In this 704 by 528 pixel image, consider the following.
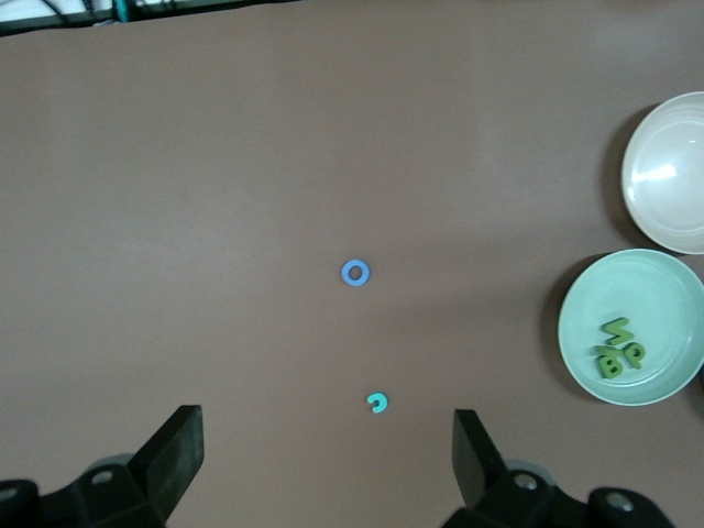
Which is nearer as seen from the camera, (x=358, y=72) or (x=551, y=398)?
(x=358, y=72)

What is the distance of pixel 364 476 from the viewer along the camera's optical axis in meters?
0.551

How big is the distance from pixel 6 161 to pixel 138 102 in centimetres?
17.3

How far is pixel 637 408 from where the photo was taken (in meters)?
0.561

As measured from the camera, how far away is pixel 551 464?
56.0 centimetres

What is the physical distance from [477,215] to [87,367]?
1.724ft

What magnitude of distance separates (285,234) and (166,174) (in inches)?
6.38

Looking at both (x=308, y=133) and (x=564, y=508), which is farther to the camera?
(x=308, y=133)

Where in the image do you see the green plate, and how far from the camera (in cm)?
(660, 298), 54.7 cm

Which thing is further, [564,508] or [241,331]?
[241,331]

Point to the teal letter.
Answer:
(377,404)

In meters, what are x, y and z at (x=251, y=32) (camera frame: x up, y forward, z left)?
(0.287, 0.514, 0.126)

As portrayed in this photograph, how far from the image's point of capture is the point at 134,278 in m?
0.524

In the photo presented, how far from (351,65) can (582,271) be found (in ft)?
1.285

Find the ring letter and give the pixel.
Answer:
(354, 272)

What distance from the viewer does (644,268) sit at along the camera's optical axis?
540 mm

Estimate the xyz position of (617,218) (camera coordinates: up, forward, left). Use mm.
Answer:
(65, 546, -338)

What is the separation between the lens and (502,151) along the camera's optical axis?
535mm

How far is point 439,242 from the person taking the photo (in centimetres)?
53.8

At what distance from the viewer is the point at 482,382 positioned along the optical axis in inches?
21.67
